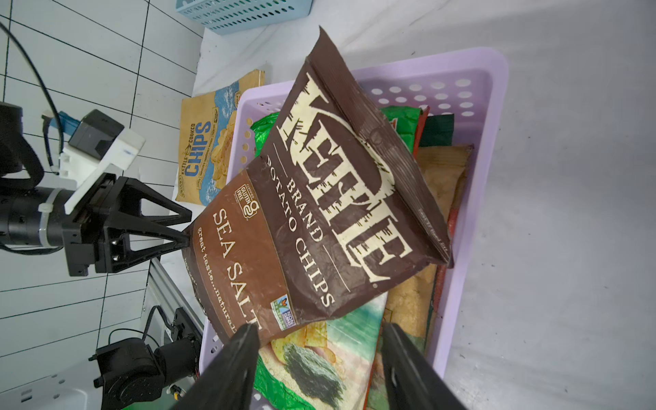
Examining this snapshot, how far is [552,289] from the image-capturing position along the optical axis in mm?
167

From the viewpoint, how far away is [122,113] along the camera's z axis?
494 mm

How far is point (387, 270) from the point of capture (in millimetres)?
142

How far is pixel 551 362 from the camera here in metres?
0.165

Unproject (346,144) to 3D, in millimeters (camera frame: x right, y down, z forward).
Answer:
(18, -38, 152)

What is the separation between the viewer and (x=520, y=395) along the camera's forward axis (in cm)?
17.3

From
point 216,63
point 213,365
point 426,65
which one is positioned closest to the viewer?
point 213,365

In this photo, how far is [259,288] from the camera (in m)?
0.208

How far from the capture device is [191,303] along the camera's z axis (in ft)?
1.599

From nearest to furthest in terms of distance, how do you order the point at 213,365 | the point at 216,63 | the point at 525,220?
the point at 213,365 → the point at 525,220 → the point at 216,63

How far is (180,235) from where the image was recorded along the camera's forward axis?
0.266 metres

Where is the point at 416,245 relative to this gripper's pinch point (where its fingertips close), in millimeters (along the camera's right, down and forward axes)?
(55, -29, 37)

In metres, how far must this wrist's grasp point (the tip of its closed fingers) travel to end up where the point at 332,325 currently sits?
0.114

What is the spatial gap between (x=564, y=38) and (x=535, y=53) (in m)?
0.017

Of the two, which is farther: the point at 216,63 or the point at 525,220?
the point at 216,63

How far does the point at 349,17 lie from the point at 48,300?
0.777 m

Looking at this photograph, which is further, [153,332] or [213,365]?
[153,332]

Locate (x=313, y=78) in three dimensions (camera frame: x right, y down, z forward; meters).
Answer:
(-0.004, -0.085, 0.164)

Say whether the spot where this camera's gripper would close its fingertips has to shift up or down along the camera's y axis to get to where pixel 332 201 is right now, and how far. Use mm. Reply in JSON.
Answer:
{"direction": "up", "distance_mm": 53}

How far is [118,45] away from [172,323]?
22.18 inches

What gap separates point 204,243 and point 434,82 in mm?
259

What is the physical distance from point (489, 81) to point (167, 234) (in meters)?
0.316

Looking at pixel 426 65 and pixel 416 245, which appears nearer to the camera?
pixel 416 245

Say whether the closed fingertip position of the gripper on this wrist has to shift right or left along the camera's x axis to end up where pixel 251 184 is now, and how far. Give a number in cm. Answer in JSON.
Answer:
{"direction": "left", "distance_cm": 6.7}

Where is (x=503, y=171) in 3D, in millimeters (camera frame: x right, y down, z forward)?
(151, -25, 188)

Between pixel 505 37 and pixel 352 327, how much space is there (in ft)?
0.853

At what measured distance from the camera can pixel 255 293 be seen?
0.210 m
